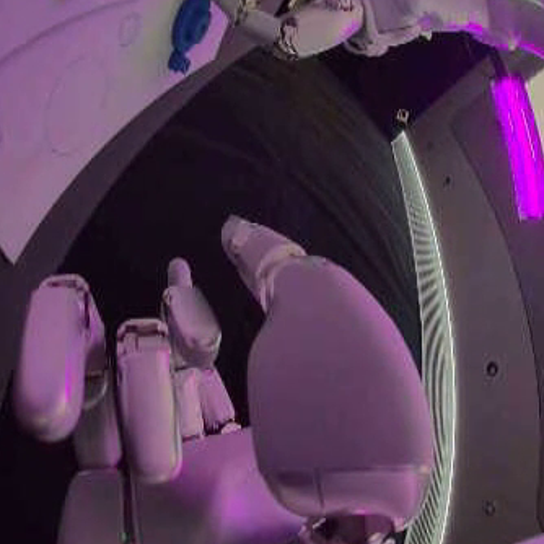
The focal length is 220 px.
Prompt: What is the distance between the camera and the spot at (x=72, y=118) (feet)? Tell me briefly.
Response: In camera coordinates, the spot at (x=72, y=118) has a depth of 0.3 feet.

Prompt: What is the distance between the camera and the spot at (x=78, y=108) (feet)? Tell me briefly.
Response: In camera coordinates, the spot at (x=78, y=108) has a depth of 0.3 feet.

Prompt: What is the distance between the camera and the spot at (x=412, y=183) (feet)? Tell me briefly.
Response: In camera coordinates, the spot at (x=412, y=183) has a depth of 7.1 feet.

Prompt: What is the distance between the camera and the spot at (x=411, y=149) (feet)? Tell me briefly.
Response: In camera coordinates, the spot at (x=411, y=149) has a depth of 7.4 feet.

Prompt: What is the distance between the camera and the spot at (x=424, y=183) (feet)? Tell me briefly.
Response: In camera coordinates, the spot at (x=424, y=183) has a depth of 6.6 feet.

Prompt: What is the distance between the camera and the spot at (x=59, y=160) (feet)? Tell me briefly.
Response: In camera coordinates, the spot at (x=59, y=160) has a depth of 0.4 feet.

